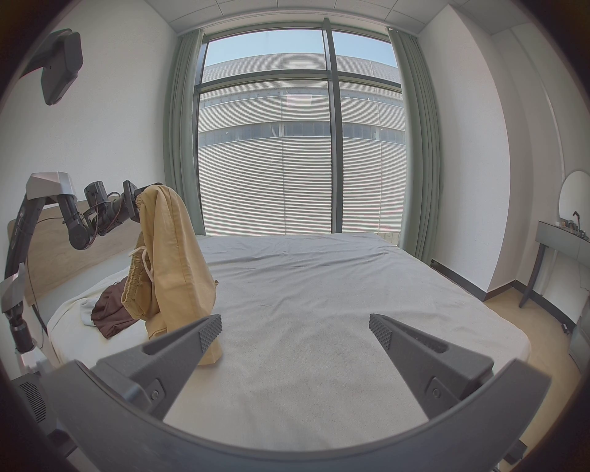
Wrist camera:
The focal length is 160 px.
The spot at pixel (424, 154) appears at a camera distance of 118 cm.
The distance between the lens and the spot at pixel (368, 225) is 152 cm.
The estimated distance from the spot at pixel (352, 109) to the spot at pixel (424, 154) is 84 cm.
